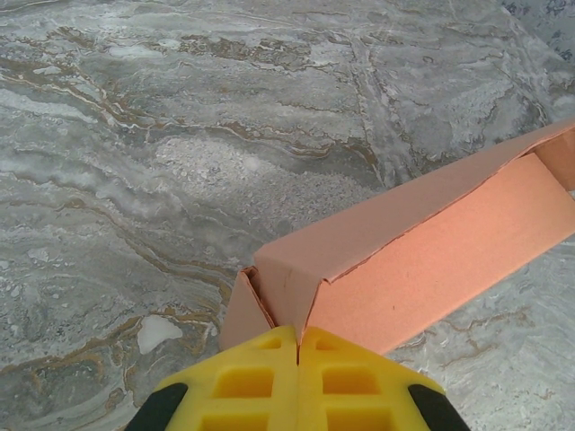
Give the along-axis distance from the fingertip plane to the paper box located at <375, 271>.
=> The approach-axis offset between the TCP and the paper box located at <375, 271> is 3.5 centimeters.
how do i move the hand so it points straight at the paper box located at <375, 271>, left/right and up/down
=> The in-plane displacement between the gripper axis and the paper box located at <375, 271> amounts to 2.8 centimeters right and 0.0 centimeters up.
